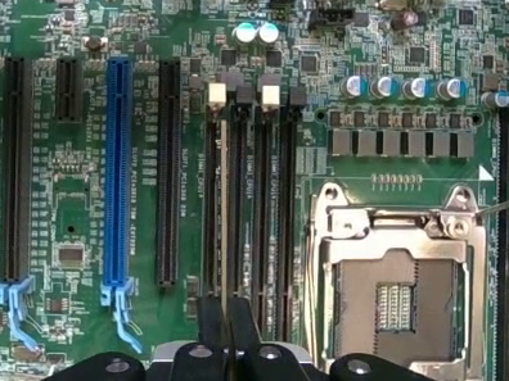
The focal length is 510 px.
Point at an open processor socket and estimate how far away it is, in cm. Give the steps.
Location: (400, 290)
Edge pixels: (307, 286), (484, 291)
Size in the image = √((484 − 307)² + (291 − 286)²) = 177 px
Actual size ≈ 7.6 cm
Depth = focal length × actual size / size in the image = 510 × 7.6 / 177 = 21.9 cm
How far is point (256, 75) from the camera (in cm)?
21.1
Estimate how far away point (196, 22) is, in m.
0.211
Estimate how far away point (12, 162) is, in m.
0.206
